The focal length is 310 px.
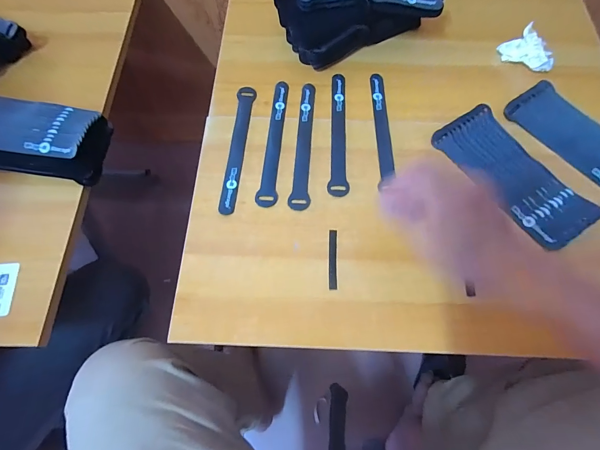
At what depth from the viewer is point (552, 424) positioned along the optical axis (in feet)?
1.181

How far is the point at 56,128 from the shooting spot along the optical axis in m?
0.390

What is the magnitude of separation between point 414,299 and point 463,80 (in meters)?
0.340

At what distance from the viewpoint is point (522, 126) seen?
1.404 ft

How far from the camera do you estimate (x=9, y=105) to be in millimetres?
405

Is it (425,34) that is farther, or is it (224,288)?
(425,34)

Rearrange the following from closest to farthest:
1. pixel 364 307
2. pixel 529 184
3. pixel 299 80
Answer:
pixel 364 307
pixel 529 184
pixel 299 80

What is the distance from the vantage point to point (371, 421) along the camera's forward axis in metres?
0.733

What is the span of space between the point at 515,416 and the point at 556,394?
0.061 meters

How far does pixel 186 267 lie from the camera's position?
35.7 centimetres

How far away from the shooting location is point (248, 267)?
0.360 m

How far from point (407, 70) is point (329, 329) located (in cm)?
39.2

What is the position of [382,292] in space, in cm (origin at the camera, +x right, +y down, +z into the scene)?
(9.4, 7.7, 35.4)

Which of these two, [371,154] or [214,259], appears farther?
[371,154]

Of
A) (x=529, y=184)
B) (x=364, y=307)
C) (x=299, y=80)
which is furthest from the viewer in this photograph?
(x=299, y=80)

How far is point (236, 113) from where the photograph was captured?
438 millimetres

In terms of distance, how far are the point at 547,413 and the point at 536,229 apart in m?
0.219

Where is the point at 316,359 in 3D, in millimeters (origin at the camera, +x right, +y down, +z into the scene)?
(42, 343, 786)

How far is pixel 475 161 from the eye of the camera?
402 mm

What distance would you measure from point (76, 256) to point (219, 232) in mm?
498

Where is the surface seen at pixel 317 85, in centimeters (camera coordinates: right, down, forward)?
(2.5, -20.4, 45.2)

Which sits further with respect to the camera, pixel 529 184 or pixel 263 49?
pixel 263 49

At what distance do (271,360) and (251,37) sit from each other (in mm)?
675
